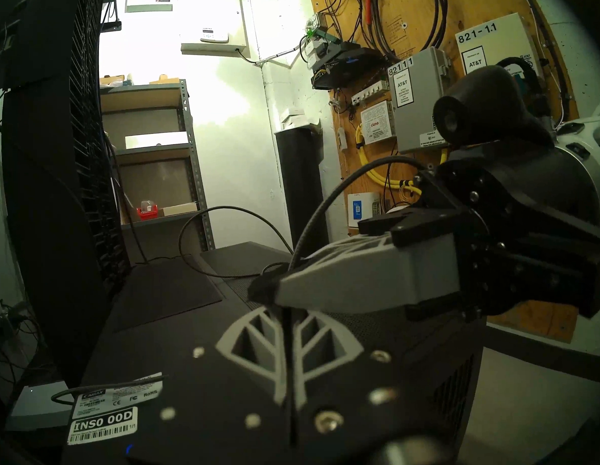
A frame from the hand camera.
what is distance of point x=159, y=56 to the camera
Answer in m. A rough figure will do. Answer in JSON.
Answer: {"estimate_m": 1.42}
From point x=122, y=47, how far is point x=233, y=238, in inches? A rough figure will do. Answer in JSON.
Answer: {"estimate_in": 59}
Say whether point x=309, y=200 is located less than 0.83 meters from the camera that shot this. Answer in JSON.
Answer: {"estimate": false}
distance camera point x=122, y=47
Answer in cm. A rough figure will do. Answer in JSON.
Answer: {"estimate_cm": 128}
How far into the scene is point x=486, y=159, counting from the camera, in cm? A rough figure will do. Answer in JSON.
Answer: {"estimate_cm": 10}
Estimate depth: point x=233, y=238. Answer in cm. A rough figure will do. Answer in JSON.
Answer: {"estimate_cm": 175}
